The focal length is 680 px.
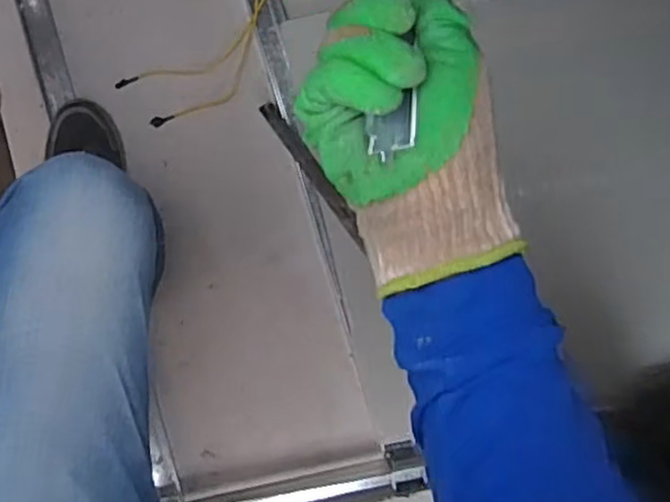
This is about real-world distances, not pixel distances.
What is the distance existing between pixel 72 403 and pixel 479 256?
0.824ft

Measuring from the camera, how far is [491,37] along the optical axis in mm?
1044

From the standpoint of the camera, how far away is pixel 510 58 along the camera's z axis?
104.8cm

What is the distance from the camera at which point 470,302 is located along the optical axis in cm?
34.2

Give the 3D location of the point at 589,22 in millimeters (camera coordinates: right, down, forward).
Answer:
(340, -321, 990)

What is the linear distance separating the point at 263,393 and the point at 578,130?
583mm

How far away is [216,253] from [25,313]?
607 millimetres

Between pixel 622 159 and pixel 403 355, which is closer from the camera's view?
pixel 403 355

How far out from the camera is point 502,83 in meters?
1.067

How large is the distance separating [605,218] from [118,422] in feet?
2.679

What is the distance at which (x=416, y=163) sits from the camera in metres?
0.339

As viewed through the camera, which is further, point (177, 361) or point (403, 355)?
point (177, 361)

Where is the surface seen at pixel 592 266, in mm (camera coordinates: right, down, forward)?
(352, 9, 1092)

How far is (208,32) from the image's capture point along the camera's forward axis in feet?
3.099

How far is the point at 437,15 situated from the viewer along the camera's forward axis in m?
0.362

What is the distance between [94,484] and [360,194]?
0.245 metres

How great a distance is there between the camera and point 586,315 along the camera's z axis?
43.98 inches

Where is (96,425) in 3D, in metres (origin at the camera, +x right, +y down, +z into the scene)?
(-0.149, 0.107, 0.425)

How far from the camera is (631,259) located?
1066 millimetres

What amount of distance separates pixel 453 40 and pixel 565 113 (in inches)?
29.14
